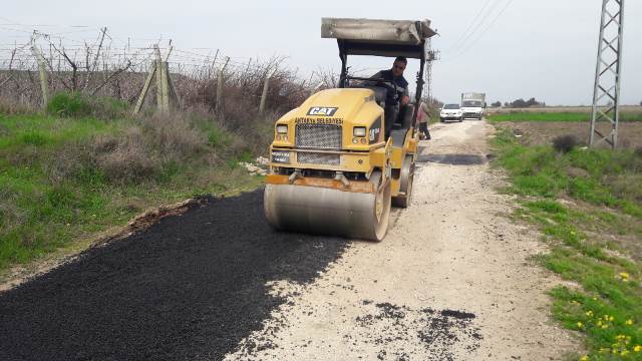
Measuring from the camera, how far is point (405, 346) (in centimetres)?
397

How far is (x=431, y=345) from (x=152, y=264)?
3094mm

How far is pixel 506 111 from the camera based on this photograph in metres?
60.6

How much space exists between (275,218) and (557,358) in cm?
346

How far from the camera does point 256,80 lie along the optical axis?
14969 mm

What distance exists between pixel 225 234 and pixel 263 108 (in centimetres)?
897

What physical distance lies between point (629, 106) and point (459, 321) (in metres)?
66.7

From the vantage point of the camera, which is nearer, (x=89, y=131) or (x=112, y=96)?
(x=89, y=131)

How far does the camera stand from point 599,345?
4.06 meters

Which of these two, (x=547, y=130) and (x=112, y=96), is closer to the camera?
(x=112, y=96)

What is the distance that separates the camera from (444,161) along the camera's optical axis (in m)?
13.6

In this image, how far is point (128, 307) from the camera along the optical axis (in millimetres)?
4383

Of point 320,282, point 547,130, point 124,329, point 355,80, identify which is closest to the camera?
point 124,329

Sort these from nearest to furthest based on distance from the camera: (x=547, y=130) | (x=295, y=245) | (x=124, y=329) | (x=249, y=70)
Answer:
(x=124, y=329)
(x=295, y=245)
(x=249, y=70)
(x=547, y=130)

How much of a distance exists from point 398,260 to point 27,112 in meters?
7.95

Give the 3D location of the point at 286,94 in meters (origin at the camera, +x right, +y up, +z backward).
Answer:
(-1.12, 2.78, -16.12)

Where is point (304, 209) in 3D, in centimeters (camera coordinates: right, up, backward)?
(-20, -34, -596)

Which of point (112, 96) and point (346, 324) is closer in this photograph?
point (346, 324)

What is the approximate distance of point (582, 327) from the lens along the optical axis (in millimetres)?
4328

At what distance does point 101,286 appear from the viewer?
190 inches

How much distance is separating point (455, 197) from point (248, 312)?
5.86 meters

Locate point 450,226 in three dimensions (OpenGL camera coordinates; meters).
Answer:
(1.90, -0.67, -7.27)

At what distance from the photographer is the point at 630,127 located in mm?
28359
